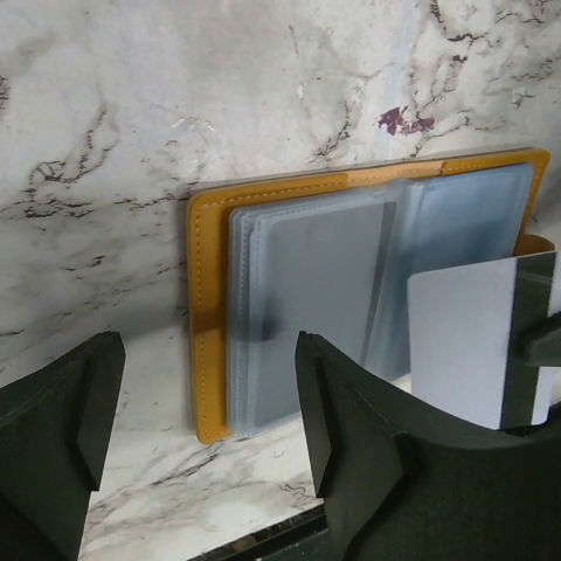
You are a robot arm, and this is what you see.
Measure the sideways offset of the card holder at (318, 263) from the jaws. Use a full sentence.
The left-right offset of the card holder at (318, 263) with respect to the end effector is 3.8 cm right.
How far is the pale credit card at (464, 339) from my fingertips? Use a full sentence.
Measured at the fingertips, my distance to the pale credit card at (464, 339) is 9.9 cm.
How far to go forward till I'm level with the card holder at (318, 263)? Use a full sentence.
Projected onto the approach axis, the distance from the fingertips to the card holder at (318, 263) comes to 2.6 cm.
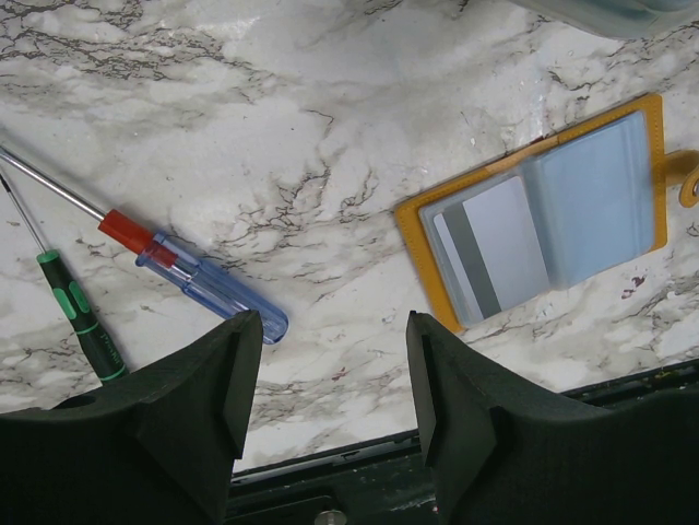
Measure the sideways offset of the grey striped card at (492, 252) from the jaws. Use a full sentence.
The left-right offset of the grey striped card at (492, 252) with respect to the end effector is 9.1 cm right.
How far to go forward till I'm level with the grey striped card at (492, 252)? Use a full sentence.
Projected onto the approach axis, the distance from the fingertips to the grey striped card at (492, 252) comes to 9.3 cm.
